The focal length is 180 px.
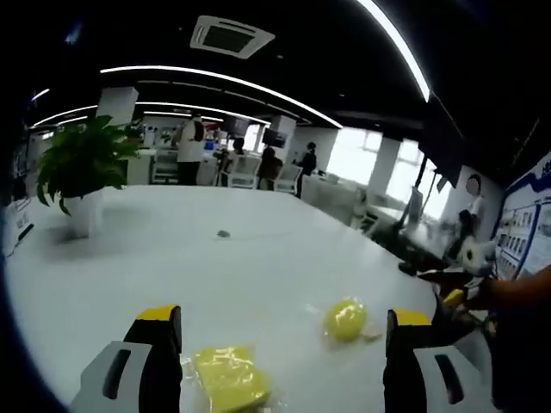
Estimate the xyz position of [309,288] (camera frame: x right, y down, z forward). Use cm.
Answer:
(5.9, 15.1, 41.2)

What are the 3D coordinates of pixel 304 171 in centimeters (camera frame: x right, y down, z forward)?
(38.7, -105.2, 349.6)

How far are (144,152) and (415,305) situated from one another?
3.453 meters

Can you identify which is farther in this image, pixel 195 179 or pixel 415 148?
pixel 415 148

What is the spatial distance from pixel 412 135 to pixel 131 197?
5254 millimetres

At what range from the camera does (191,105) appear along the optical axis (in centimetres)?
442.9

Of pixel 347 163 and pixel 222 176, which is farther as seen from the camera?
pixel 347 163

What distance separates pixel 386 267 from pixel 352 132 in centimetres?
534.8

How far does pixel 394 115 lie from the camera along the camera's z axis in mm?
3055

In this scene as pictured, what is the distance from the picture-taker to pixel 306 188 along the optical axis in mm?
1330

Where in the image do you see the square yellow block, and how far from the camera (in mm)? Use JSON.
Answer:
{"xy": [228, 377], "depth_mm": 147}

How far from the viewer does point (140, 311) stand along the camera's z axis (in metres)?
0.209

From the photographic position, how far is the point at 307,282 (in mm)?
432

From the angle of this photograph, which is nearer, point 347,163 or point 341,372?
point 341,372

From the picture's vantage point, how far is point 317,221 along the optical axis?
0.913 meters

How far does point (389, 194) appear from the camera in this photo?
416.7 cm

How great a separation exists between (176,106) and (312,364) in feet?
22.260

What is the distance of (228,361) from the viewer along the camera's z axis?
0.167 m
